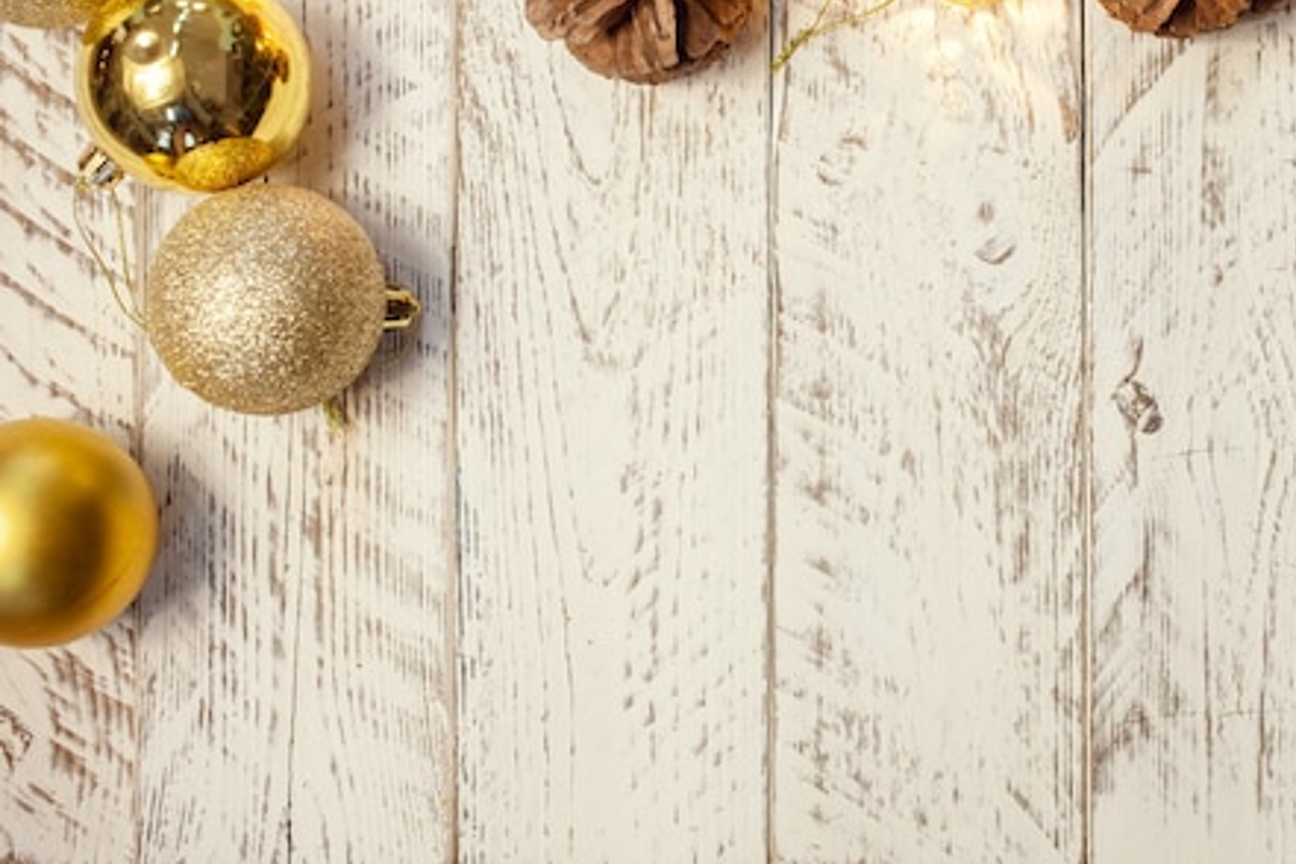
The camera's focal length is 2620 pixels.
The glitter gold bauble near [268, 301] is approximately 59 mm in width.
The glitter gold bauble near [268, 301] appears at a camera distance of 676 mm.
